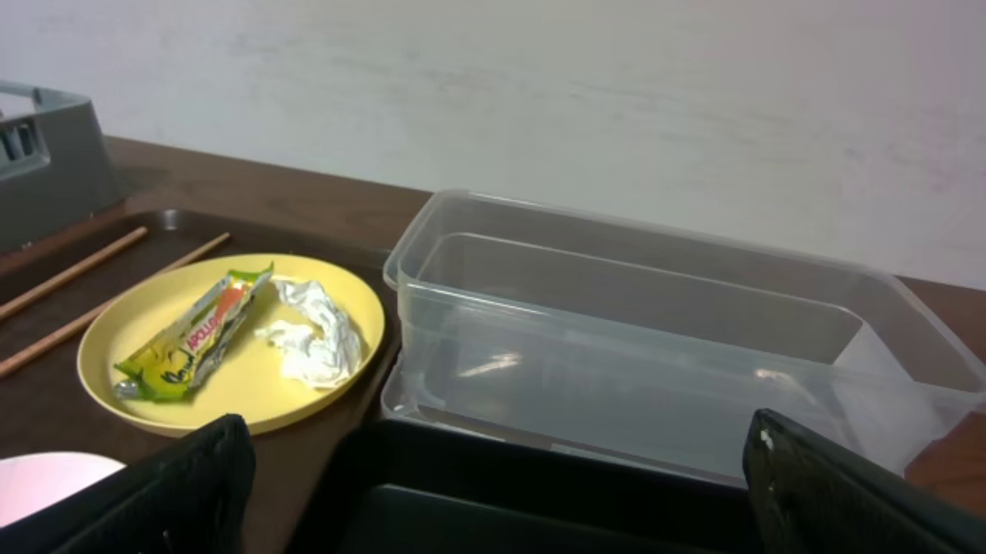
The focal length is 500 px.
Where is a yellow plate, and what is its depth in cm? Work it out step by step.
Location: (248, 391)
Edge pixels: (78, 350), (382, 339)
Size in pixels = √((382 - 78)² + (350 - 339)²) = 304 px
Real size ≈ 18.3 cm
Distance from the camera = focal length × real size / size in pixels = 500 × 18.3 / 304 = 30.1 cm
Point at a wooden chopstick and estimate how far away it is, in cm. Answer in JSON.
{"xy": [36, 353], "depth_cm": 31.5}
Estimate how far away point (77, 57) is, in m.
0.62
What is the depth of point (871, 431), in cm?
25.3
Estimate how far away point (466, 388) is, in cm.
30.5
